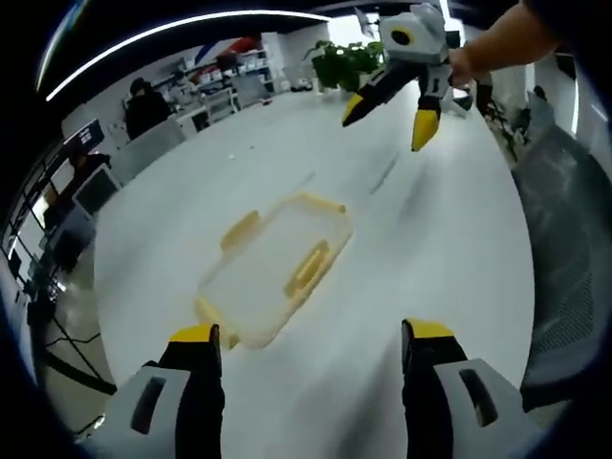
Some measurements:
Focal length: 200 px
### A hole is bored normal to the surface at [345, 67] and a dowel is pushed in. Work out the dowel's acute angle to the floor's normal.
Approximately 71°

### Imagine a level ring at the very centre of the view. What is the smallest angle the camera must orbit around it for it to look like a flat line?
Approximately 46°

